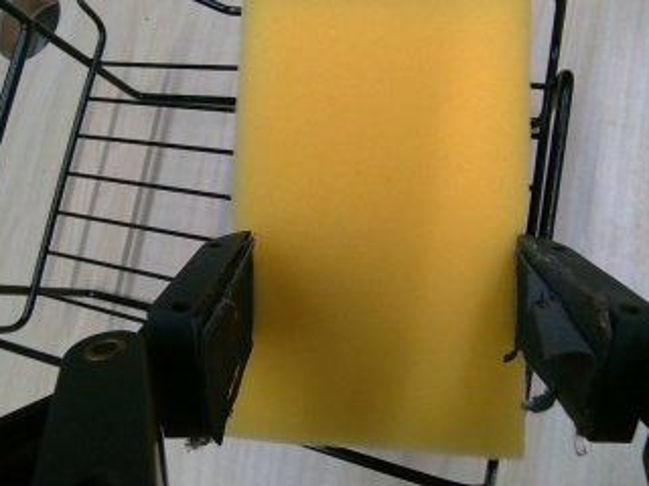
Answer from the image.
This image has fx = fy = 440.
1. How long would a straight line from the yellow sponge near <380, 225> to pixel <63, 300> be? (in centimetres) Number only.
18.2
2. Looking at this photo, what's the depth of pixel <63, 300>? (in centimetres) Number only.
21.3
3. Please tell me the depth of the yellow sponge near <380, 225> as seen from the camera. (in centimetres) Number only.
9.6
